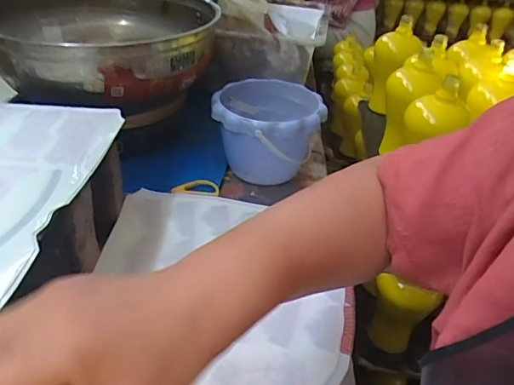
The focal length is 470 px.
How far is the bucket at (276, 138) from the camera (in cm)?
69.7
